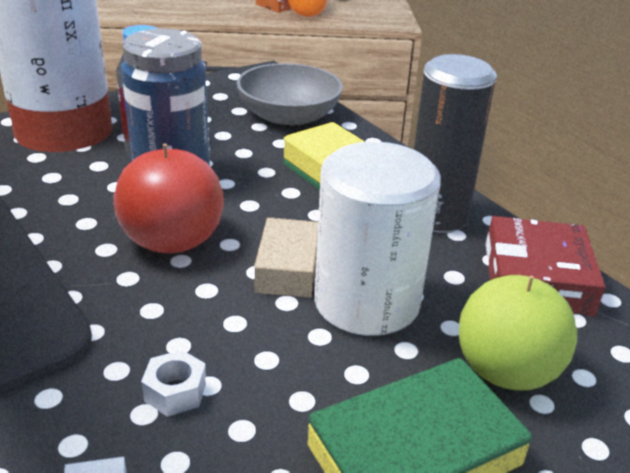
**Which is closer to where the photo was taken from, the box at (287, 258) or the bowl at (289, 91)?**
The box.

**Which is closer to where the photo was taken from, the point at (487, 93) or the point at (599, 247)?**
The point at (487, 93).

**Which is closer to where the photo was taken from, the point at (426, 248) or the jar at (165, 92)?**
The point at (426, 248).

**Which is closer to where the photo was taken from, the point at (614, 199) or the point at (478, 255)?**
The point at (478, 255).

**How far does the point at (384, 127) lie from the point of view of this shot?**
1.56 metres.

